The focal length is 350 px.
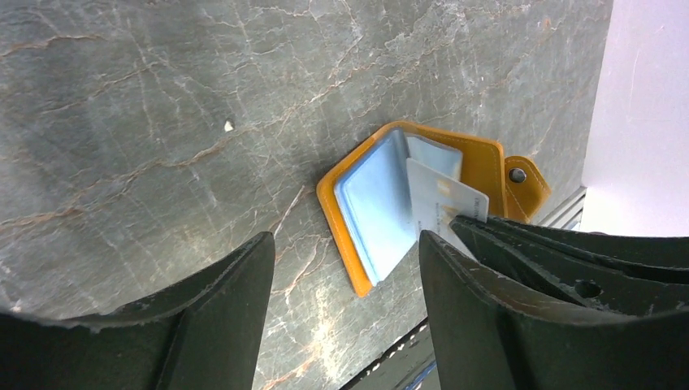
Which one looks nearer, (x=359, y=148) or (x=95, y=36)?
(x=95, y=36)

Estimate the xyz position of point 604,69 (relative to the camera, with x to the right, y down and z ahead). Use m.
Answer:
(0.421, -0.209, 0.575)

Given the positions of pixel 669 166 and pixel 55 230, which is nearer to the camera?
pixel 55 230

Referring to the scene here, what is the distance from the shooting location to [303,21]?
0.18m

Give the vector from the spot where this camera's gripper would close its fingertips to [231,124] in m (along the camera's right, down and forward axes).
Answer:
(-0.054, -0.052, 0.017)

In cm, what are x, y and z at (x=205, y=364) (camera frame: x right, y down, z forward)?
(-3.2, 3.7, 7.7)

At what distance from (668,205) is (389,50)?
2.057ft

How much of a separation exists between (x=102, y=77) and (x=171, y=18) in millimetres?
35

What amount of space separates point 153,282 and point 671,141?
71.9 centimetres

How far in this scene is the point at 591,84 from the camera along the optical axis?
0.54 metres

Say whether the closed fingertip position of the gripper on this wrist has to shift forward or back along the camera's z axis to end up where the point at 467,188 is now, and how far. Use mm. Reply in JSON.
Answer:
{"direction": "forward", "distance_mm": 40}

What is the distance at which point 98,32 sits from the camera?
12.5cm

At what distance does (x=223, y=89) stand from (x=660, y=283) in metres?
0.19

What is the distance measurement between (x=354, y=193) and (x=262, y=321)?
108 mm

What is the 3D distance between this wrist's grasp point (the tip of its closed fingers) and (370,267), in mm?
105

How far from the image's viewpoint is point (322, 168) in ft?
0.69

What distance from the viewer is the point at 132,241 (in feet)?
0.49

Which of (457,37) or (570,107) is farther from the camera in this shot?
(570,107)

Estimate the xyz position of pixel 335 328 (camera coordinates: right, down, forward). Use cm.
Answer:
(-1.0, 9.5, 25.3)

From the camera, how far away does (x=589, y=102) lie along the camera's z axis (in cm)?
55.5

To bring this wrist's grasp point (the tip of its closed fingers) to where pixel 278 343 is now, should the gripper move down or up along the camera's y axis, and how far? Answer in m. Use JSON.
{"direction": "down", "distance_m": 0.073}

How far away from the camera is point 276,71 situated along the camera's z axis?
0.577 ft

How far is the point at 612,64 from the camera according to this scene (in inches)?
22.30

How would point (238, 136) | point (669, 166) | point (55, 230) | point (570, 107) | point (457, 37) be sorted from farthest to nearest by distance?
point (669, 166) → point (570, 107) → point (457, 37) → point (238, 136) → point (55, 230)

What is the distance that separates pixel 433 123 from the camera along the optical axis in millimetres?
278

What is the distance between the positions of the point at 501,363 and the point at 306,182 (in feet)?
0.50

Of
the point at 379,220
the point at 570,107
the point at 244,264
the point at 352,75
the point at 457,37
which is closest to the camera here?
the point at 244,264
